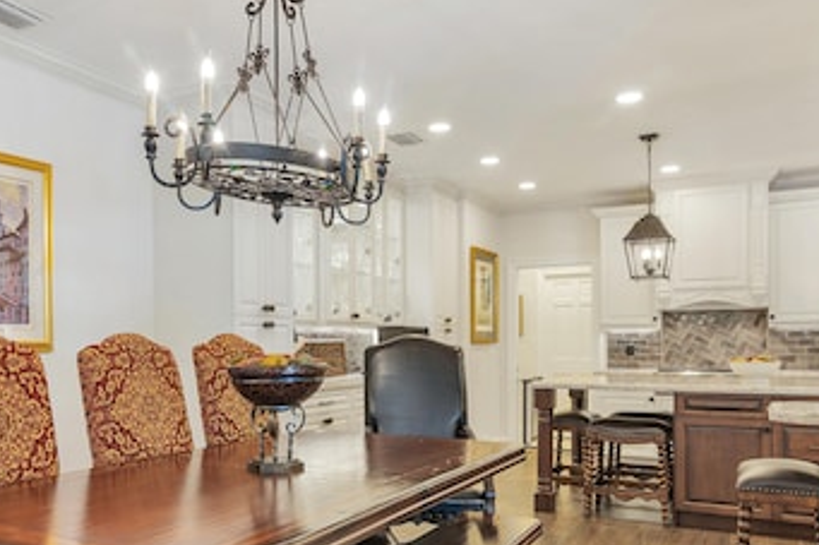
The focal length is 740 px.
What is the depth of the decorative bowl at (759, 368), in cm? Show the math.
Edge pixels: (730, 368), (782, 369)
Physical span ≈ 36.0 cm
Span in the image = sqrt((782 - 730)^2 + (369 - 368)^2) = 52 px
Depth = focal length * physical span / span in the image = 740 * 36.0 / 52 = 512.3 cm
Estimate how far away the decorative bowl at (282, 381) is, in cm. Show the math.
Edge pixels: (229, 378), (325, 374)
Physical span ≈ 29.8 cm
Span in the image = sqrt((325 - 229)^2 + (378 - 374)^2) = 96 px
Depth = focal length * physical span / span in the image = 740 * 29.8 / 96 = 229.7 cm
